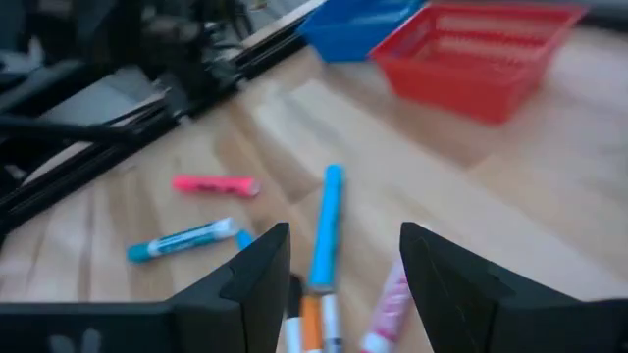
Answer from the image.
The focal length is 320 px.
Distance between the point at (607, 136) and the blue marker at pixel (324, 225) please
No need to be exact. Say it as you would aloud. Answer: twenty-three centimetres
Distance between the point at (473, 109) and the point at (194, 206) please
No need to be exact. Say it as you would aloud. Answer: thirty-one centimetres
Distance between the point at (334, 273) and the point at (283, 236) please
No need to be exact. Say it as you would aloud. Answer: sixteen centimetres
